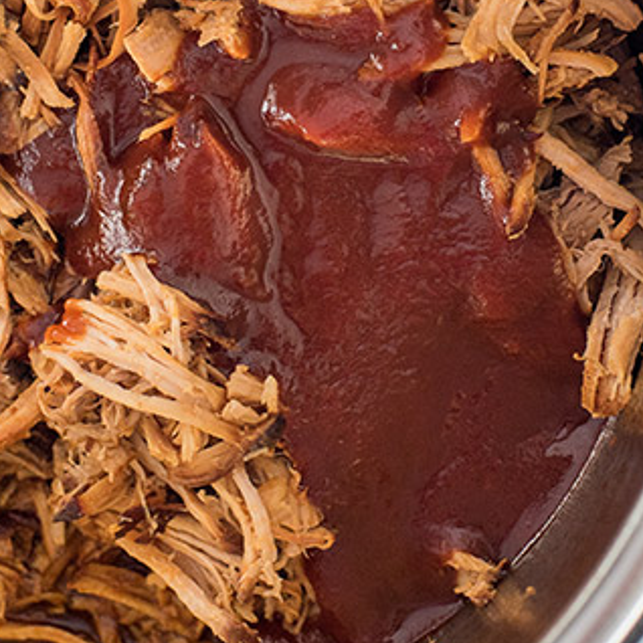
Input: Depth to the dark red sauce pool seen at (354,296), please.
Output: 0.376 m
